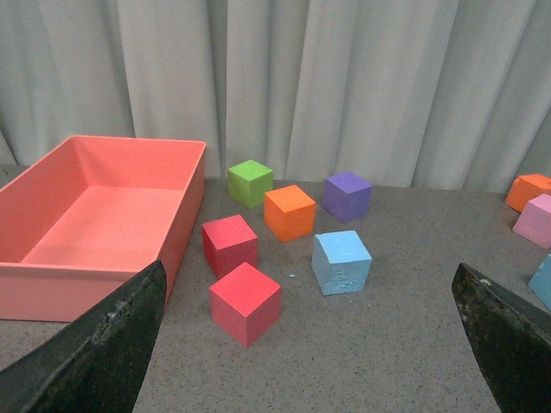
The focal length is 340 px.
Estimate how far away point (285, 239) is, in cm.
55.0
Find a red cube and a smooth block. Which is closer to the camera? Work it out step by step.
Red cube: pixel (230, 243), depth: about 45.2 cm
Smooth block: pixel (245, 298), depth: about 37.6 cm
Compare the depths: 37.6 < 45.2
Closer to the camera: smooth block
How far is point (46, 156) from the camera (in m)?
0.535
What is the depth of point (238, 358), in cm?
37.9
